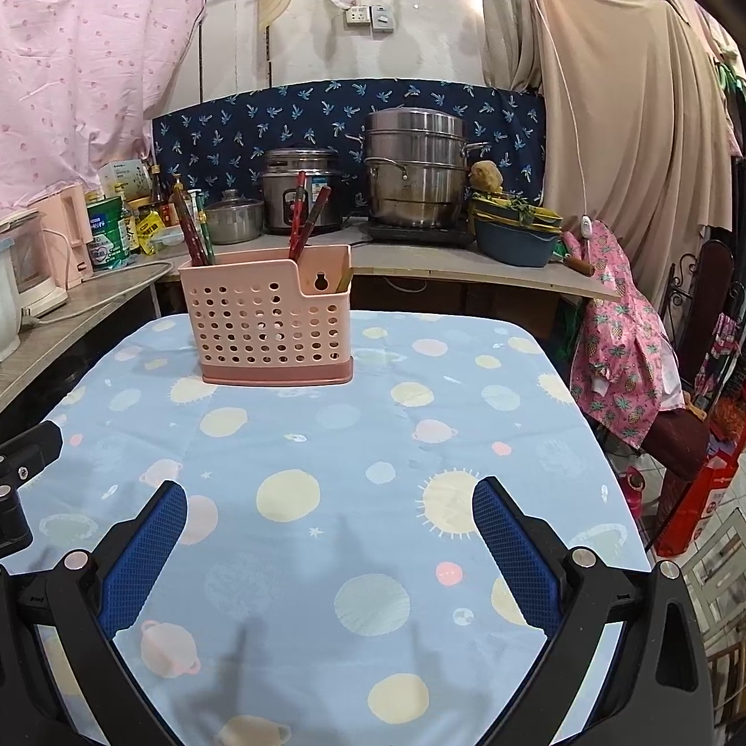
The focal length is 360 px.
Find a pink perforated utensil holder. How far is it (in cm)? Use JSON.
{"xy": [269, 317], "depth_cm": 36.6}
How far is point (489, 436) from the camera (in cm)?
32.0
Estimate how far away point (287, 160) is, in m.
0.844
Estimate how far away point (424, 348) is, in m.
0.468
